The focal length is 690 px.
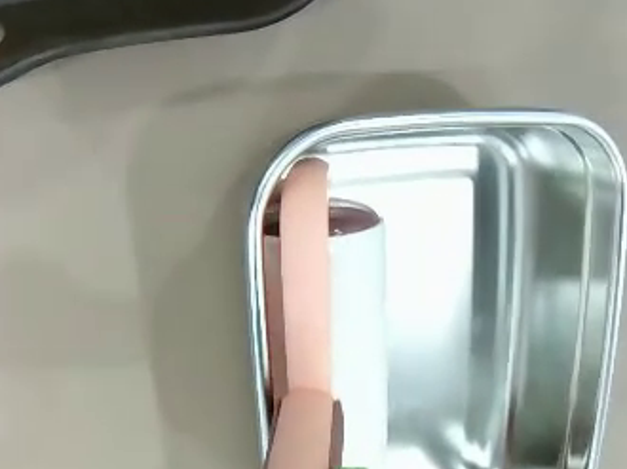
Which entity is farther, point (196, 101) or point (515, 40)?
point (515, 40)

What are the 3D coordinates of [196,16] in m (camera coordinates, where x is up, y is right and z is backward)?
(0.065, -0.033, -0.194)

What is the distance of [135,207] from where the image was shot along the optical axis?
0.726 feet

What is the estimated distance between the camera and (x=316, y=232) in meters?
0.176

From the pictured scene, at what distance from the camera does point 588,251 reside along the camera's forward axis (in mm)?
231

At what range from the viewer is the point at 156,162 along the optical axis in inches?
8.67

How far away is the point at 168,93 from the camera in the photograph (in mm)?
217

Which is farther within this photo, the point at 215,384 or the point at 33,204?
the point at 215,384

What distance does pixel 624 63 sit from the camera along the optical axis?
26.9 centimetres

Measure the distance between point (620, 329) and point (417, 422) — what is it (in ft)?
0.361

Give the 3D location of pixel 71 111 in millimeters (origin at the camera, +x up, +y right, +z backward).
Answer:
(41, -76, -208)

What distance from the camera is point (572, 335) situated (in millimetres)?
242

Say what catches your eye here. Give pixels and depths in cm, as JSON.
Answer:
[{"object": "pan", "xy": [565, 335], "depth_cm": 24.6}, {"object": "pink handle", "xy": [297, 319], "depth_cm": 17.8}]

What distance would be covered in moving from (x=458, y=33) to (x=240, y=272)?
0.386ft

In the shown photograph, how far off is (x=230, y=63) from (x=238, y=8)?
0.026 metres

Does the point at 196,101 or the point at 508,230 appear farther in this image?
the point at 508,230

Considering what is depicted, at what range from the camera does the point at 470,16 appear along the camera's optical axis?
244 millimetres

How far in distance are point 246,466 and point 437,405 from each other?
0.272 ft
